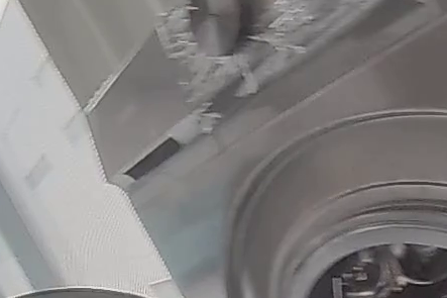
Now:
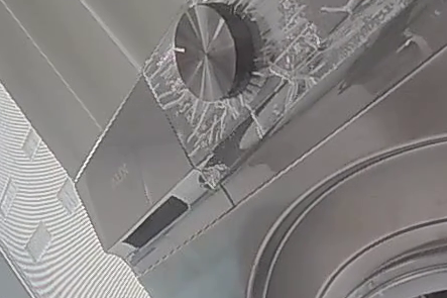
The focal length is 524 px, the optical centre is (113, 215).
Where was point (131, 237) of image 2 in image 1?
[130, 170]
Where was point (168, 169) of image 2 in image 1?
[169, 112]
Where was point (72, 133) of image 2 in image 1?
[86, 67]
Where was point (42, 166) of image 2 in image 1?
[53, 98]
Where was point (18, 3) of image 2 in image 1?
out of view
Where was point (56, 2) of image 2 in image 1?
out of view
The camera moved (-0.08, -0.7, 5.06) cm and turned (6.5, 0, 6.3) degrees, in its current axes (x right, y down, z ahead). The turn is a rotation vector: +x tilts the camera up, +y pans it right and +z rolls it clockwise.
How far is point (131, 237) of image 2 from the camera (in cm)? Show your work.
Match in image 1: (130, 170)
Lens distortion: small
Corrected for the turn = (130, 170) rotated by (-6.5, 0, -6.3) degrees = (128, 228)
Disparity in y = 228 − 237 = -9 px, too small to triangulate
Estimated depth ≈ 49.2 cm
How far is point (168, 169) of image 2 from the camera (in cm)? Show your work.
Match in image 1: (169, 112)
Lens distortion: small
Corrected for the turn = (169, 112) rotated by (-6.5, 0, -6.3) degrees = (160, 167)
Disparity in x = 160 − 168 = -8 px, too small to triangulate
Estimated depth ≈ 39.4 cm
